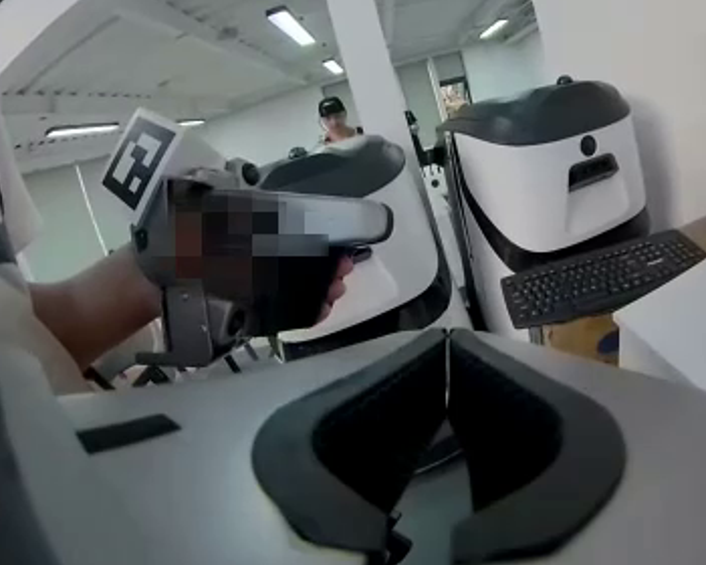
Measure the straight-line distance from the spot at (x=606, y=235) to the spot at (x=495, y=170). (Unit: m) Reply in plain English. roughly 0.360 meters
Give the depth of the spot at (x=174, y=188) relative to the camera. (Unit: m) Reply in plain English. About 0.168 meters from the camera.
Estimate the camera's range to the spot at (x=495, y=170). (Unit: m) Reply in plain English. It's roughly 0.663 meters from the lens.
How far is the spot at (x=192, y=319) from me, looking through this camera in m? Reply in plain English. 0.190 meters, roughly.
